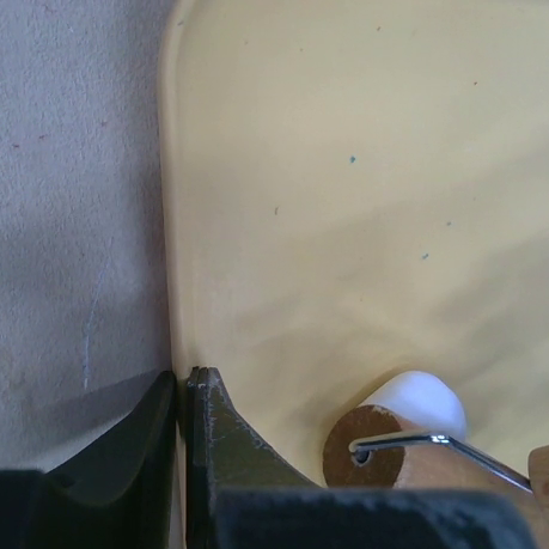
Suppose the wooden roller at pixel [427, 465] and a cup placed at the exact middle of the image trade positions. Which way does the cup travel, right or left?
A. right
B. left
A
Using clock directions with 12 straight ahead, is the wooden roller nearer 3 o'clock or 9 o'clock for someone in front of the camera facing it?
A. 9 o'clock
B. 3 o'clock
A
Suppose the right side of the image were blacked out. Would the part of the yellow tray at pixel [416, 144] be hidden?
A. no
B. yes
B
